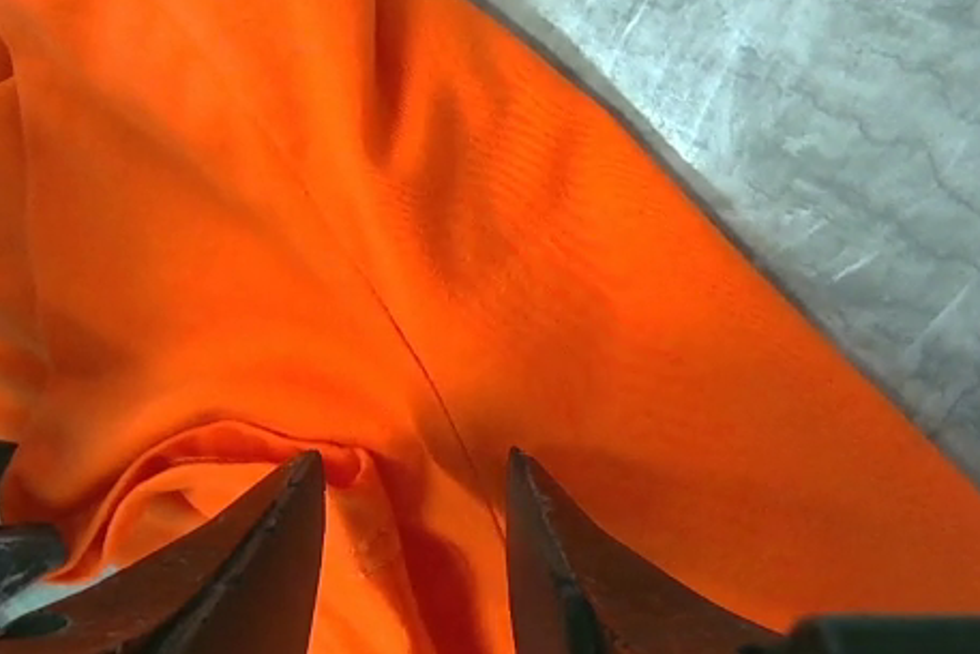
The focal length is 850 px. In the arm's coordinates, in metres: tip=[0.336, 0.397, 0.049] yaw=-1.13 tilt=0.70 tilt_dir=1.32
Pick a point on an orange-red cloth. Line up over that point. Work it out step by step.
Orange-red cloth: pixel (382, 243)
Going straight down, the gripper lands at: (449, 441)
Gap right in the picture ≈ -0.006 m
Gap up in the picture ≈ 0.041 m
Picture right, in the arm's axes = (cos(yaw), sin(yaw)) = (cos(-1.13), sin(-1.13)) = (0.427, -0.904)
Picture up, in the arm's axes = (-sin(yaw), cos(yaw)) = (0.904, 0.427)
Move = gap right × picture right + gap up × picture up = -0.006 × (0.427, -0.904) + 0.041 × (0.904, 0.427) = (0.035, 0.023) m
Target = tip + move = (0.336, 0.397) + (0.035, 0.023) = (0.371, 0.420) m
Distance to move = √(0.035² + 0.023²) = 0.042 m
Lined up to begin with (within 0.02 m)? 0.042 ≥ 0.02, so no
